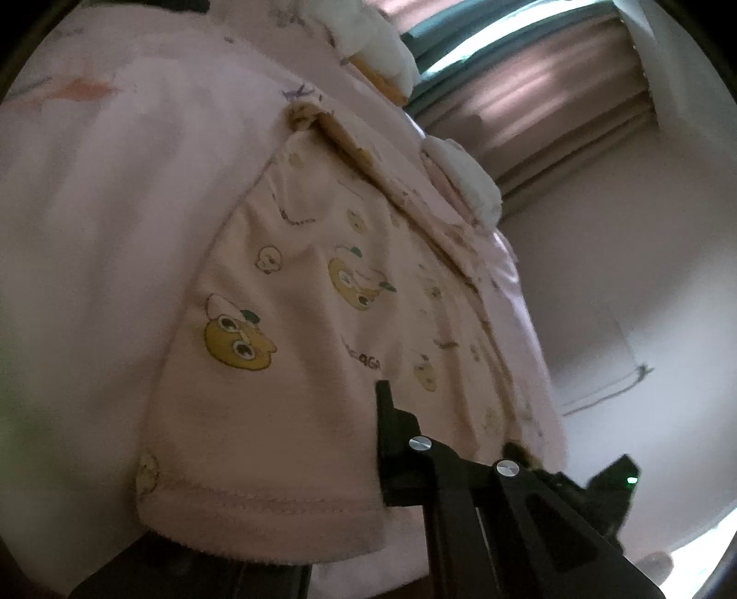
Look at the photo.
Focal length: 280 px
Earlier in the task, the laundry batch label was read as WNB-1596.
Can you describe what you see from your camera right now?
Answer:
A pale peach piece of fabric printed with yellow cartoon faces is spread out on a light pinkish sheet, with black gripper parts in front of it. Behind it are some white bundled items and a curtain with light coming through. A plain pale wall is on the right.
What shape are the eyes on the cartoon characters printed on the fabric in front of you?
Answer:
Round
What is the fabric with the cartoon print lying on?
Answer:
It is lying on a light pinkish sheet.
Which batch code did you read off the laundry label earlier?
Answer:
WNB-1596
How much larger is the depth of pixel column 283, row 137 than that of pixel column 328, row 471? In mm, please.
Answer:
My estimate is 112 millimetres.
